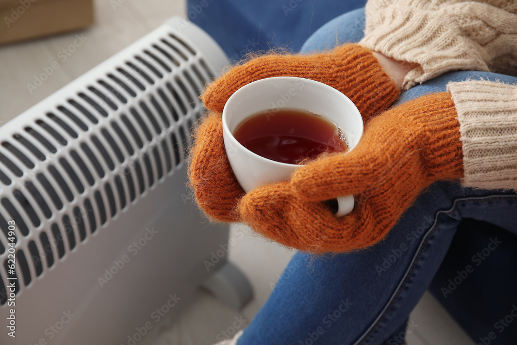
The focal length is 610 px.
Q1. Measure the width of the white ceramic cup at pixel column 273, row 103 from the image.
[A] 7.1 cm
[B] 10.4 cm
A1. B

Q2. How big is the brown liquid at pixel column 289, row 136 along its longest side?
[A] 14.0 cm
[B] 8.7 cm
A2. B

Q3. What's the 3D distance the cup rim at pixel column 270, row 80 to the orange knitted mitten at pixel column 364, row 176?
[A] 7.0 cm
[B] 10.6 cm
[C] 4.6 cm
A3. B

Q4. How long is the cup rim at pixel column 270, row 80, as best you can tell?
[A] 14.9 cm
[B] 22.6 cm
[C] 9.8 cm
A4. C

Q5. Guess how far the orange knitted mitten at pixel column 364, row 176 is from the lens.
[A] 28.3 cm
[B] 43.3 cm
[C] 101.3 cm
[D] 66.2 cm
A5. B

